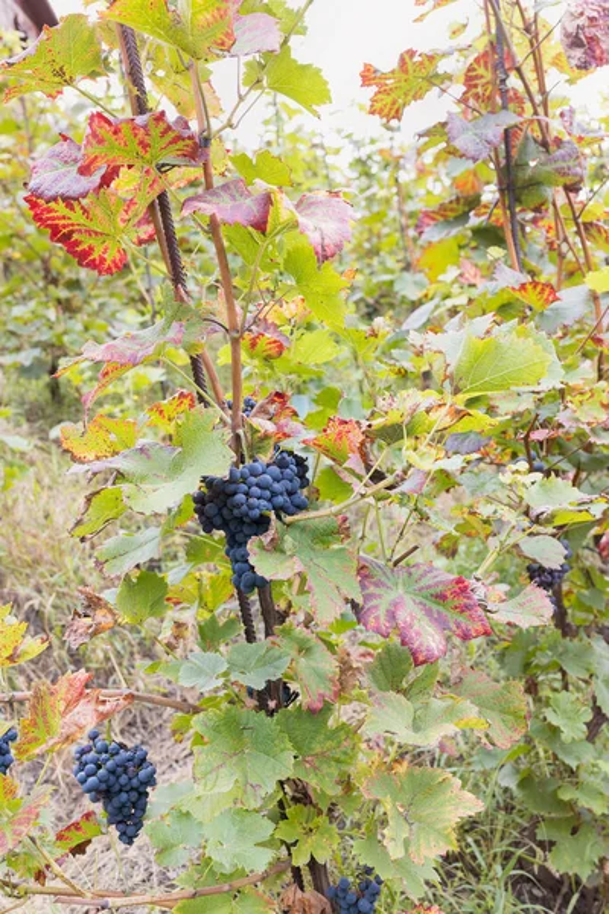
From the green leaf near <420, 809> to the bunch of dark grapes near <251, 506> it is 0.367 meters.
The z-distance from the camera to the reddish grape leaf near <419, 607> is 1.055 meters.
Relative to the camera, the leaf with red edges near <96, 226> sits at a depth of 1.042 meters.
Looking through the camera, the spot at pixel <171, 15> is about 0.913 meters away.
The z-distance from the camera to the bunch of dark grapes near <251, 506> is 1.019 meters.
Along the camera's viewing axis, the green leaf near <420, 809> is 1.091 meters out.
